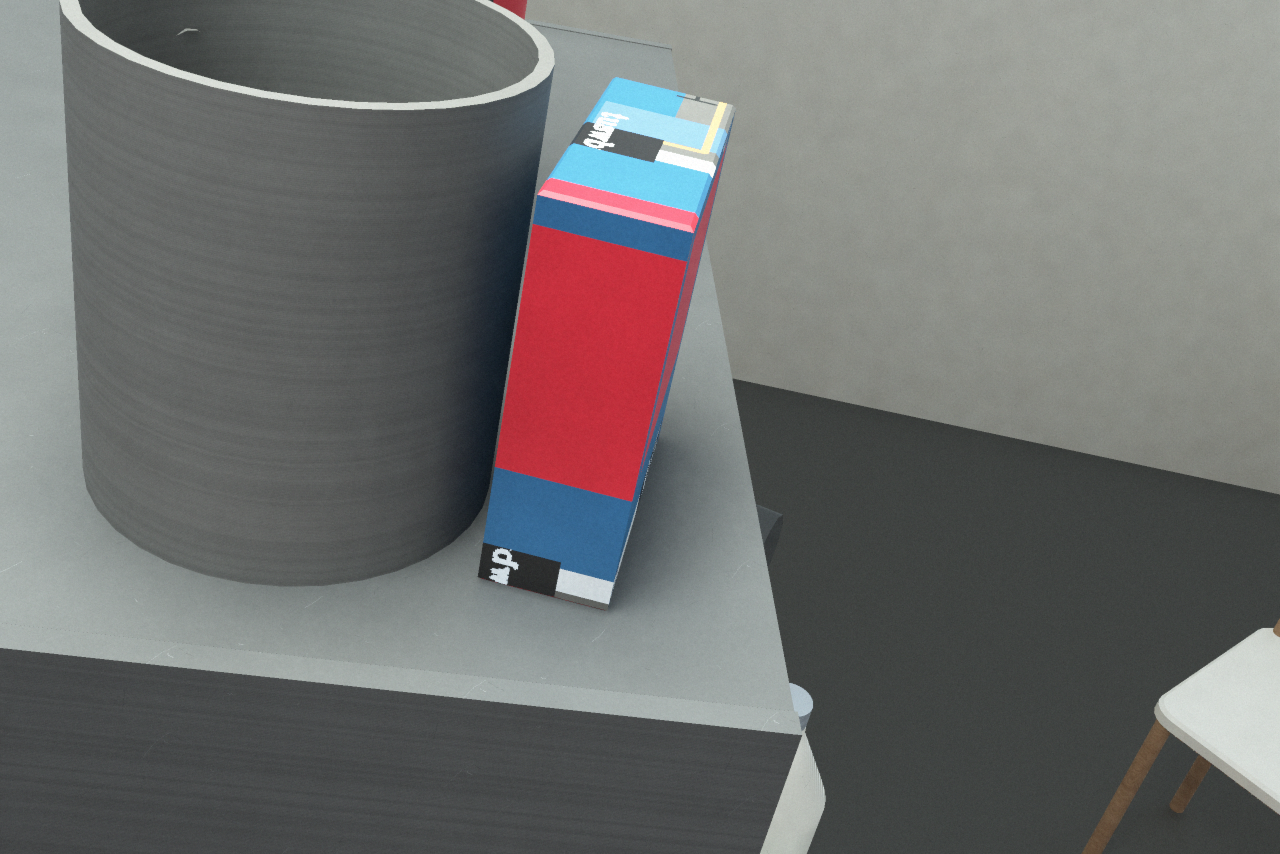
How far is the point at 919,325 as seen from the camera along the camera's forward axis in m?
3.525

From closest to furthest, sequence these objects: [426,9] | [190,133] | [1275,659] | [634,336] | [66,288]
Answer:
[190,133] → [634,336] → [426,9] → [66,288] → [1275,659]

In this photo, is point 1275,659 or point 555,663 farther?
point 1275,659

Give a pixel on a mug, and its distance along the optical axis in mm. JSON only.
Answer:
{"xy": [296, 271], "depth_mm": 220}

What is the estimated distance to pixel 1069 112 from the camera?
10.459ft

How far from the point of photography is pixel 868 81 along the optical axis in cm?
319.4

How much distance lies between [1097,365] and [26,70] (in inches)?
134.46

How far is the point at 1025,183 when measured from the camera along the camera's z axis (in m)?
3.291

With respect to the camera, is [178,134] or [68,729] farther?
[68,729]

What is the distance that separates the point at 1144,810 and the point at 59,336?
2605mm

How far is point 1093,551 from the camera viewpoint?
128.72 inches

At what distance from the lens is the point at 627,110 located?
0.266m

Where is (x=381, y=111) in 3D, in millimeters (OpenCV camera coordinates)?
(-41, -50, 208)

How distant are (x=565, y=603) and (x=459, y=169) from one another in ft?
0.307

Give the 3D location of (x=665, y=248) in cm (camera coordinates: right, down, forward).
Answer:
(0.4, -3.1, 22.4)

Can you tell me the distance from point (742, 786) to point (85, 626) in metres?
0.127

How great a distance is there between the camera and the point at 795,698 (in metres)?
0.827

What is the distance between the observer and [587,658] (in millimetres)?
256
